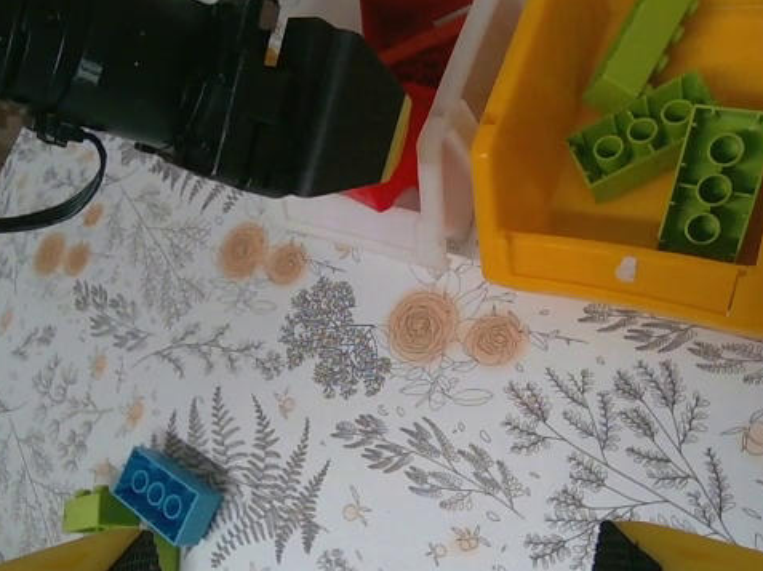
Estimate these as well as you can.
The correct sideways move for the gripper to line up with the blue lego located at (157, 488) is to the left.
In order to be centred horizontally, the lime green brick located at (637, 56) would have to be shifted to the left.
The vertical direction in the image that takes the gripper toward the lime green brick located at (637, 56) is up.
